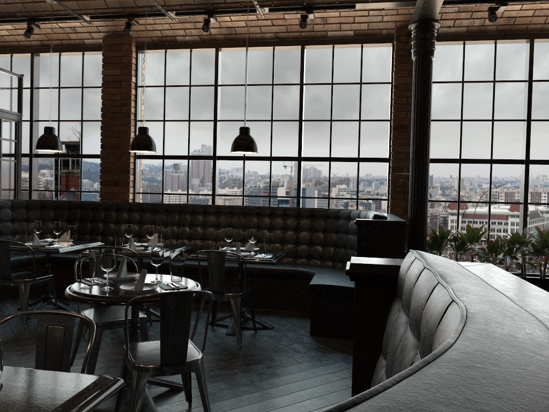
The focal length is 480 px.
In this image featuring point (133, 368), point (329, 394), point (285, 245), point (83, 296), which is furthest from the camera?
point (285, 245)

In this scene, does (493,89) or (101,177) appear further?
(101,177)

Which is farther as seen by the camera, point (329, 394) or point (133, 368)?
point (329, 394)

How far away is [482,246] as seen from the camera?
6.27 m

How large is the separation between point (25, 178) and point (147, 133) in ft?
11.6

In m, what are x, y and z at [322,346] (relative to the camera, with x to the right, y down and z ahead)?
(0.44, 1.27, 4.31)

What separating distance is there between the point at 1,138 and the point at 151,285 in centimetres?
520

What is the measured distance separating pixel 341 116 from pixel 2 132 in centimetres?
489

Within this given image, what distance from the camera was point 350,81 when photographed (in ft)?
21.4

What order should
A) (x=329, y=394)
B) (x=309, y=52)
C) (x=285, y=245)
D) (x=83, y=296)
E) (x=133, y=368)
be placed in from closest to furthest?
(x=133, y=368) < (x=83, y=296) < (x=329, y=394) < (x=285, y=245) < (x=309, y=52)

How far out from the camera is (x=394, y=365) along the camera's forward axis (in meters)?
1.07

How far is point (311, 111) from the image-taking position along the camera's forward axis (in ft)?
21.8

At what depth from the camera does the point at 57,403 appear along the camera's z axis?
1.34 metres

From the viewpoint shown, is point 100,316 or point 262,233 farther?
point 262,233

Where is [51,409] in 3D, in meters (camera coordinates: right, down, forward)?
(-0.61, 0.56, 1.30)

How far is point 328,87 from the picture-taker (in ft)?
21.6

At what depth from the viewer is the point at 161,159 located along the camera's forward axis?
701 cm

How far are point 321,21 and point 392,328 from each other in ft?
18.7

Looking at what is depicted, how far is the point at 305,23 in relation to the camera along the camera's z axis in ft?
17.6

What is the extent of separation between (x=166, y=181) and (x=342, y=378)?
4.38m

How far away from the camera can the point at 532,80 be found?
19.9 ft

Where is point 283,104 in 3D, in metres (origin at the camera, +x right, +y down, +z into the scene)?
(0.12, -1.42, 6.70)

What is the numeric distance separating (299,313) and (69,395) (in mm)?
4270
